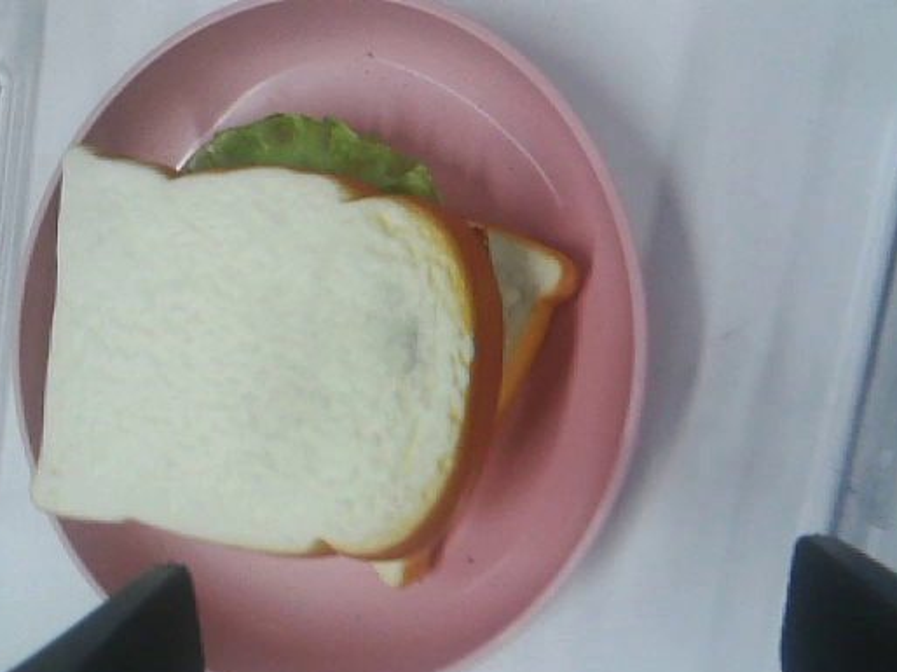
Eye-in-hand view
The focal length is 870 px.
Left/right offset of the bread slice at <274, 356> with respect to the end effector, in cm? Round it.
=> Left: 5 cm.
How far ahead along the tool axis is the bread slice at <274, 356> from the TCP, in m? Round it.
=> 0.12 m.
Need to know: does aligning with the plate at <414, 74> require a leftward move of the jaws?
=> Yes.
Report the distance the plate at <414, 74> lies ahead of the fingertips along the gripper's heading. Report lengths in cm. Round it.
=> 18 cm.
